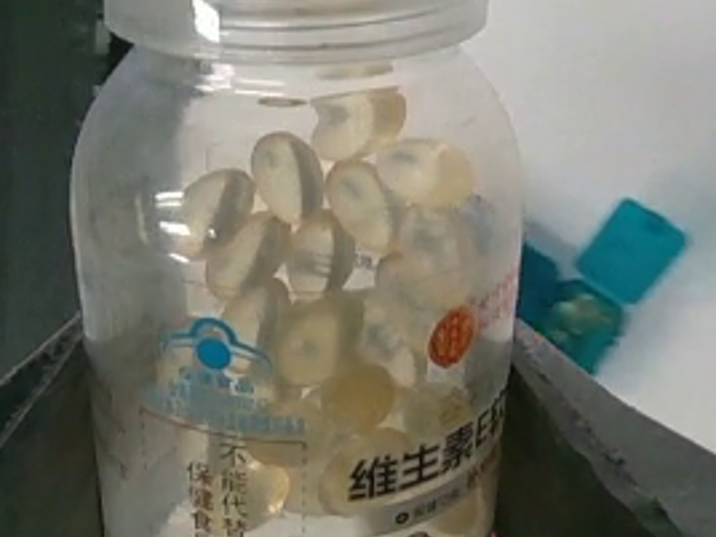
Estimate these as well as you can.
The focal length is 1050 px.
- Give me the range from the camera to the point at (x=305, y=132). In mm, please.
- 95mm
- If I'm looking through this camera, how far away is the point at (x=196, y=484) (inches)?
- 4.3in
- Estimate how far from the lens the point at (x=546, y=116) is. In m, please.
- 0.428m
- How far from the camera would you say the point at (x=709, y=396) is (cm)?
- 41.4cm
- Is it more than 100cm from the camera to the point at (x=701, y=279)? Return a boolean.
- False
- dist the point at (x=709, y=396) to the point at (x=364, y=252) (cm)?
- 34.7cm
